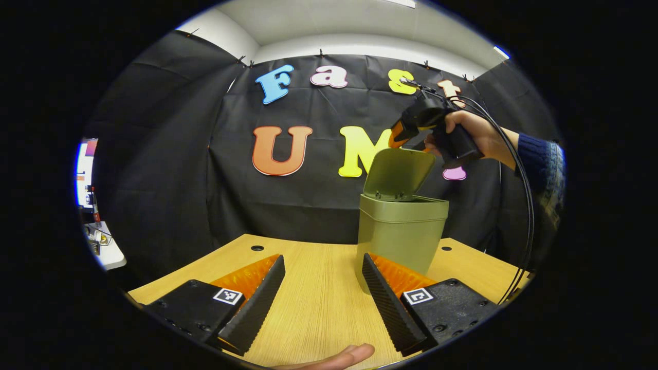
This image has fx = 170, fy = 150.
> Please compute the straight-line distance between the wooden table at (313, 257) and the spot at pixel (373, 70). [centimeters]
About 123.8 centimeters, straight-line.
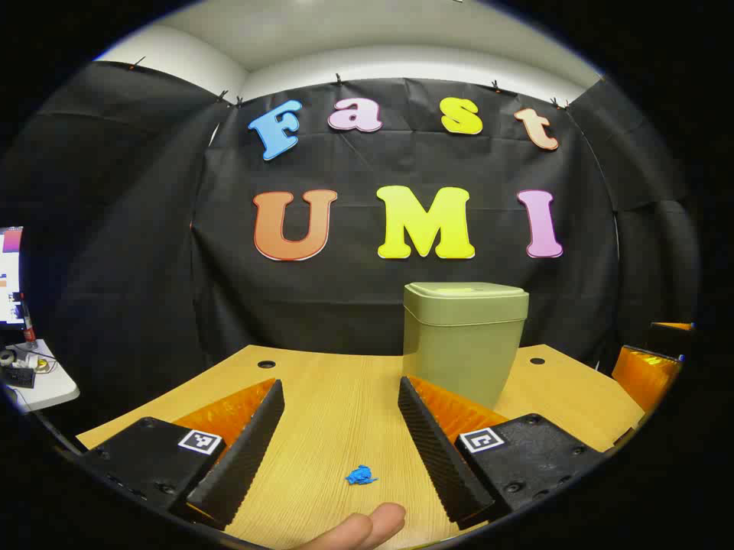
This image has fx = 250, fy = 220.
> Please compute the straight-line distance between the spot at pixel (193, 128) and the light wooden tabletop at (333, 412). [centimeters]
About 122.7 centimeters, straight-line.
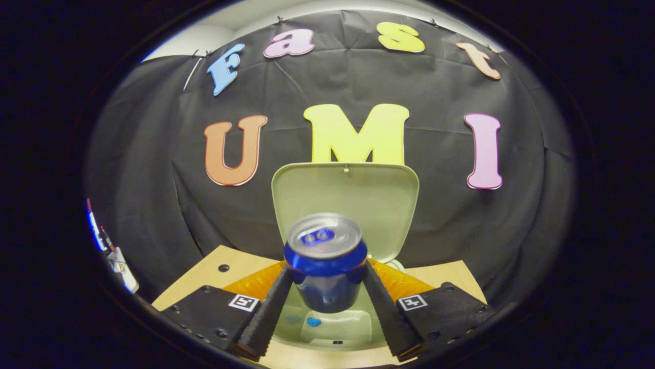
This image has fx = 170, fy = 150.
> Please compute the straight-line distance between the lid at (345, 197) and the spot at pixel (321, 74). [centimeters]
About 52.9 centimeters, straight-line.
